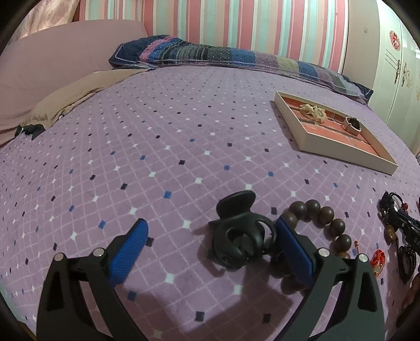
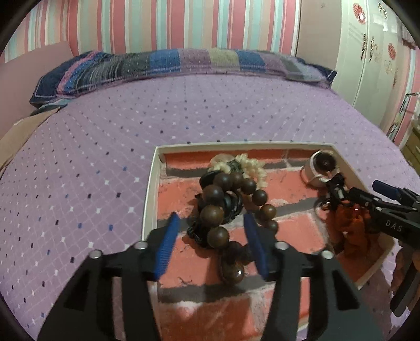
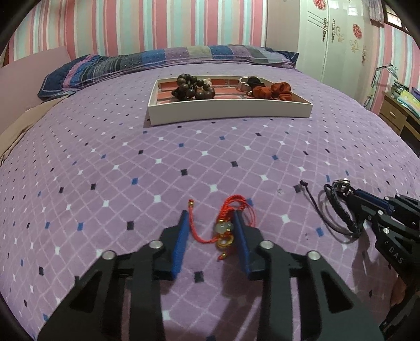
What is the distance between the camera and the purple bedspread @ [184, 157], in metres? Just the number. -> 0.181
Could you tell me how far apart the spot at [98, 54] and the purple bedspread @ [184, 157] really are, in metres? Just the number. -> 1.891
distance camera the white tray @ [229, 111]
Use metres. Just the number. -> 0.254
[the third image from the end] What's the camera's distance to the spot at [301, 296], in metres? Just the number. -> 0.088
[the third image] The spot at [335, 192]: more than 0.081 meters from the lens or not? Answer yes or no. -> Yes
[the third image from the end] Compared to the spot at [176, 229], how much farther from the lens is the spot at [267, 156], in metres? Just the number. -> 0.081
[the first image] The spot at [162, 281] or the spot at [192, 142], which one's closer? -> spot at [162, 281]
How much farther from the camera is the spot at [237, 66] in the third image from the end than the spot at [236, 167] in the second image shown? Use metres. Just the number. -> 0.667
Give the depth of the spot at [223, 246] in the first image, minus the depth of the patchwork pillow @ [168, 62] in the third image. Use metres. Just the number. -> -0.781
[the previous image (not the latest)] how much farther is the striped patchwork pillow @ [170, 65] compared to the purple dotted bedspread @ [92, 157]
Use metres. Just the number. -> 0.438
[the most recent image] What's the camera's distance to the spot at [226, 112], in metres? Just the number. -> 0.255
